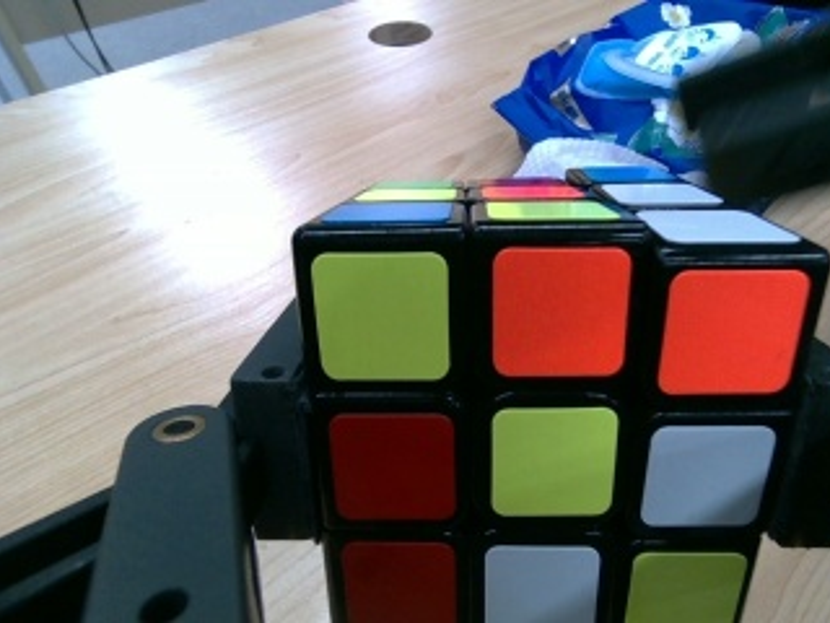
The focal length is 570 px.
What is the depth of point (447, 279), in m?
0.067
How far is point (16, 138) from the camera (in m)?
0.334
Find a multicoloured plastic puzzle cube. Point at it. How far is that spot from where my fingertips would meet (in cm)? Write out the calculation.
Where the fingertips would meet: at (513, 321), depth ≈ 11.2 cm
Multicoloured plastic puzzle cube: at (558, 333), depth ≈ 6.8 cm
Forward = object depth - fingertip depth = 6.8 - 11.2 = -4.4 cm
Right of the fingertips ≈ 0.2 cm
Down from the fingertips ≈ 0.1 cm
Distance = sqrt(forward^2 + right^2 + down^2) = sqrt((-4.4)^2 + 0.2^2 + 0.1^2) = 4.4 cm
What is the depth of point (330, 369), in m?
0.072
